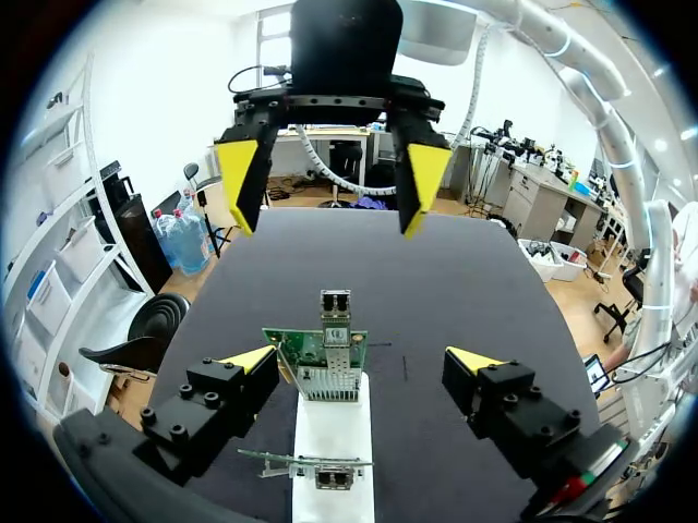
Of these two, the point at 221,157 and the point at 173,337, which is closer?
the point at 221,157

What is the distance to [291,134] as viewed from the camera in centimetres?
191.7

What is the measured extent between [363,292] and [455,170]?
280.9 cm

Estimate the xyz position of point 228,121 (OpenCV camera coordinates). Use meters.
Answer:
(-1.697, -1.876, 2.166)

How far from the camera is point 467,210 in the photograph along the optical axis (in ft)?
8.031

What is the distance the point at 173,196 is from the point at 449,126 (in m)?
3.105

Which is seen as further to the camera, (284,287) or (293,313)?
(284,287)

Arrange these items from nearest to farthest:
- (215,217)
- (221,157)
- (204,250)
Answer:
1. (221,157)
2. (215,217)
3. (204,250)

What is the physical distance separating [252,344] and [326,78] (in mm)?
307

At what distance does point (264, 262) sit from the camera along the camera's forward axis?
404 mm

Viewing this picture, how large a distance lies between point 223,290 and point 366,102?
1.179 feet

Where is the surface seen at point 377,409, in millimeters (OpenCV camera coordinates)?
(20, 161, 222)

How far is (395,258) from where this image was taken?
425 millimetres

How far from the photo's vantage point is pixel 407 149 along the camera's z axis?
110mm

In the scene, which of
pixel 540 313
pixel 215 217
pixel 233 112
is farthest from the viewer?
pixel 233 112

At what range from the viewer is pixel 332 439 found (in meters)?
0.181

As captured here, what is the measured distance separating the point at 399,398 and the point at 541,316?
12.04 inches

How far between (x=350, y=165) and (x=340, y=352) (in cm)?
225.3

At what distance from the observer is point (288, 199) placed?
2.497 metres

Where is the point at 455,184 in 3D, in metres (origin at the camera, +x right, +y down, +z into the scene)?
(1.225, -1.050, 2.634)

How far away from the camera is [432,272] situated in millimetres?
401

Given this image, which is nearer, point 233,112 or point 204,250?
point 204,250

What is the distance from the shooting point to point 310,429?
0.187 m
